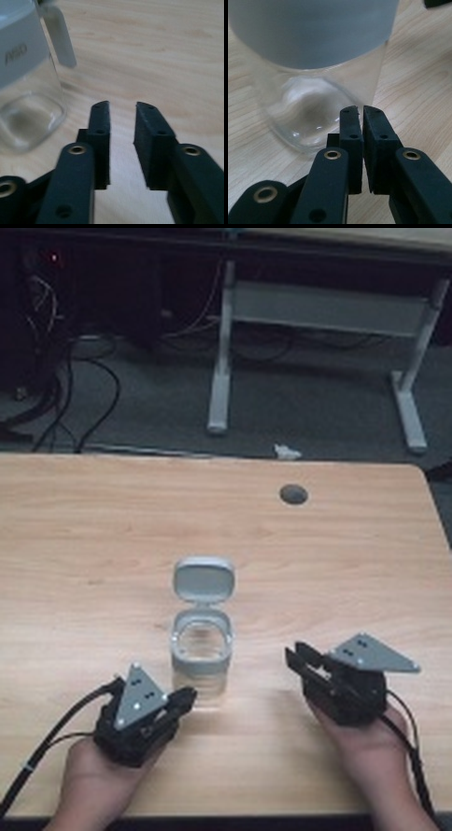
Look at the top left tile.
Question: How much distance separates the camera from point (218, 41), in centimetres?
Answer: 28.8

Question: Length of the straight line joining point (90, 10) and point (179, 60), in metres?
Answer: 0.228

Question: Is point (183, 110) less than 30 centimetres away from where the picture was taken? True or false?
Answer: True.

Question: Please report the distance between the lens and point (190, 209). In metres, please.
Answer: 0.063

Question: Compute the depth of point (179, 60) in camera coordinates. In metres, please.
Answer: 0.263

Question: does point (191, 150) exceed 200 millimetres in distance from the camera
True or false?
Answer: False.

